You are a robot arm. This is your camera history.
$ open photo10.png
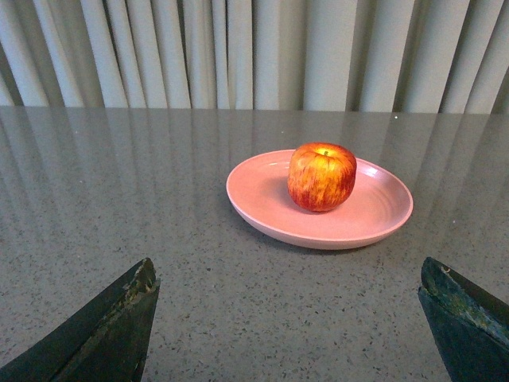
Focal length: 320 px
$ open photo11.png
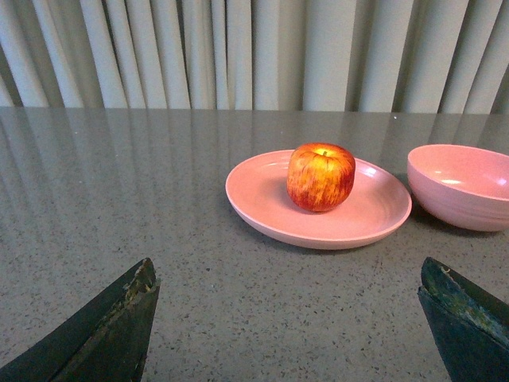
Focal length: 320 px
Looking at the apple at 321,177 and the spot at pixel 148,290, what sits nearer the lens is the spot at pixel 148,290.
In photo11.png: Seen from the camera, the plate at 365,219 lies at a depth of 33 centimeters.
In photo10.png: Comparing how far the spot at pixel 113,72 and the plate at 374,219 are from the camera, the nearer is the plate at 374,219.
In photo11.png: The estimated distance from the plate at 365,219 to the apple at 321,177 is 7 centimeters.
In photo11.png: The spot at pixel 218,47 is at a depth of 64 centimeters.
